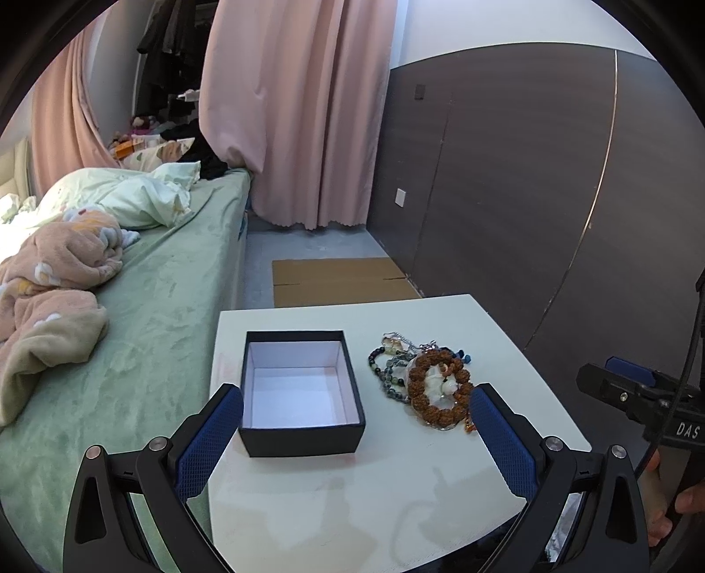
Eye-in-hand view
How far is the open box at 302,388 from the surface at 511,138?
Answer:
Approximately 0.89m
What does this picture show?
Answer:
A gripper's two jaws reach over a white table with an open box and some beaded bracelets on it, next to a bed in a room with curtains and a dark wall.
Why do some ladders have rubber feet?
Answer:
Rubber feet grip the floor and help keep the ladder from slipping.
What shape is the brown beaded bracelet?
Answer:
It is a round ring.
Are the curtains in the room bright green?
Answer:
No, they're pink.
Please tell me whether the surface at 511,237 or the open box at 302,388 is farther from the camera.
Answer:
The surface at 511,237
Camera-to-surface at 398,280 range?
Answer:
Approximately 1.35m
